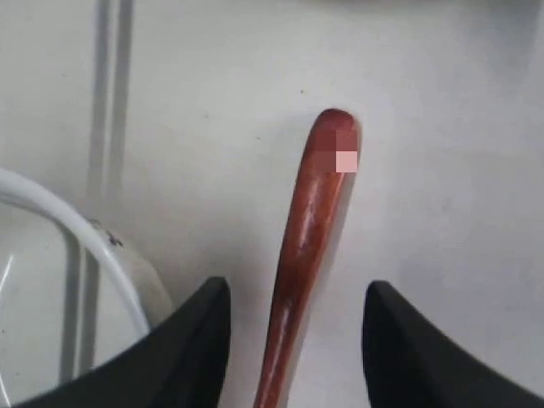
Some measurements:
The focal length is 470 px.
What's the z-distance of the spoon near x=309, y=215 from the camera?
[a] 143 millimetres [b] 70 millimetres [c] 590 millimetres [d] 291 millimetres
[a] 143 millimetres
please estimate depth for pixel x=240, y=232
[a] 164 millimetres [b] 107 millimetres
[a] 164 millimetres
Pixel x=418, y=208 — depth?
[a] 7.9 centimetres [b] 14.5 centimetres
[b] 14.5 centimetres
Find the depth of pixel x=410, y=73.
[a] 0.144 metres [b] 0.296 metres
[a] 0.144 metres
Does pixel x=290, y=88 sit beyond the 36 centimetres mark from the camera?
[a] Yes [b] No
[b] No
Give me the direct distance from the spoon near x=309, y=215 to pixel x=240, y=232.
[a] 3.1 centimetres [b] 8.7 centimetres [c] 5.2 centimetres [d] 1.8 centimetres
[a] 3.1 centimetres
